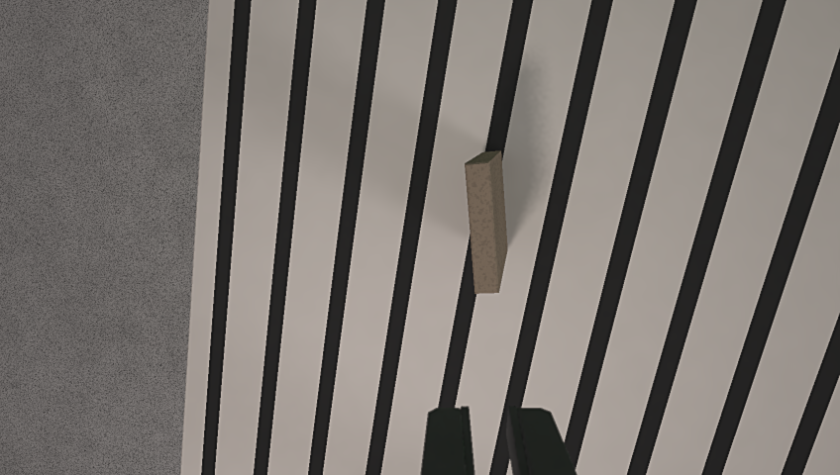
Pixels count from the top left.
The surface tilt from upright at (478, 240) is 90 degrees.
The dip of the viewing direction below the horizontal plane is 73 degrees.
